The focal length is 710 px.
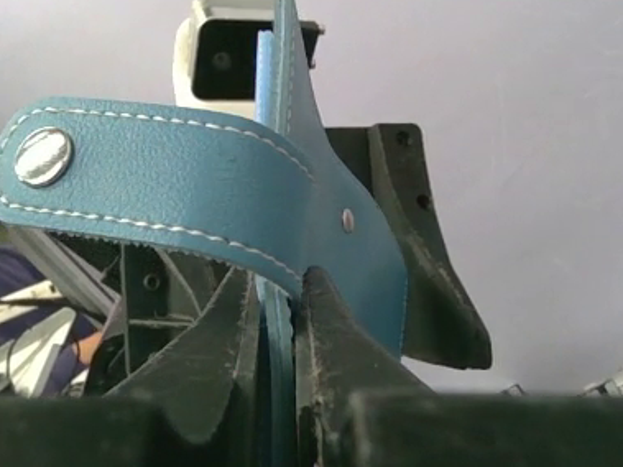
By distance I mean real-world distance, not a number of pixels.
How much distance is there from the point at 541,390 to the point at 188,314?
2.130ft

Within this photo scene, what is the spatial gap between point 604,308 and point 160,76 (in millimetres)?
518

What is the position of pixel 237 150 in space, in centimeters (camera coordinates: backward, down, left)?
(-11.9, -1.4, 1.2)

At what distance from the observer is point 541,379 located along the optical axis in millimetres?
811

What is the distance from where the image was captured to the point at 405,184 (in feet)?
0.972

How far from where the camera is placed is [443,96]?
668 mm

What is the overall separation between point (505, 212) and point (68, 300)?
45.4 centimetres

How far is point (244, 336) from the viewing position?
0.103 m

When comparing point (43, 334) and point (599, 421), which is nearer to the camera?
point (599, 421)

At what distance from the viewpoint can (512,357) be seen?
80.2 centimetres

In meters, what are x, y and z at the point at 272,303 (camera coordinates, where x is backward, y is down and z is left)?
(-0.120, 0.012, 0.007)

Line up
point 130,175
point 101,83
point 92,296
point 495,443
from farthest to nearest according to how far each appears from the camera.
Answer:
1. point 92,296
2. point 101,83
3. point 130,175
4. point 495,443

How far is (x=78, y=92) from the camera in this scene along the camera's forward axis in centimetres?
67.0

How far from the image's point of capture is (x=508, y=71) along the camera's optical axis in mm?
656

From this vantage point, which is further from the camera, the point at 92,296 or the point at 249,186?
the point at 92,296

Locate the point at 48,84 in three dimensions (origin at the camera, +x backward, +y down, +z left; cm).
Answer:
(-66.7, -14.3, 25.2)

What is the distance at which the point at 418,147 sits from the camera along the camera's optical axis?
31.9 centimetres

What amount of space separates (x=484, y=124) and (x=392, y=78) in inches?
3.94

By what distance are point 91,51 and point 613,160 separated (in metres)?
0.511

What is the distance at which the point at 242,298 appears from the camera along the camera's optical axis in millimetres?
122

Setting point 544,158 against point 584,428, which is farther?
point 544,158

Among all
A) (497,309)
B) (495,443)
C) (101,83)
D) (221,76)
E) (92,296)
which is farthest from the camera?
(497,309)
